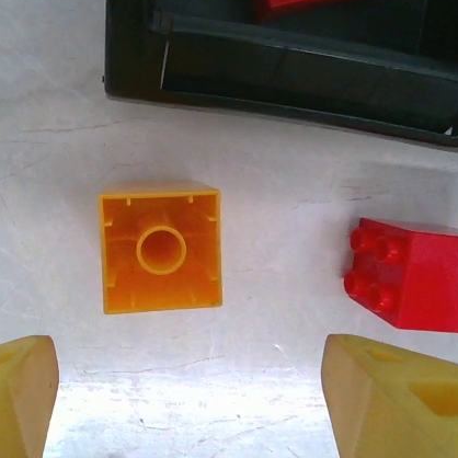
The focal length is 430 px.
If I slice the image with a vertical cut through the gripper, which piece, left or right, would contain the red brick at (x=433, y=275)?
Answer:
right
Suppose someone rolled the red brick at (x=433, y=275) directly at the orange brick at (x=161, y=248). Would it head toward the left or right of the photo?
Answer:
left
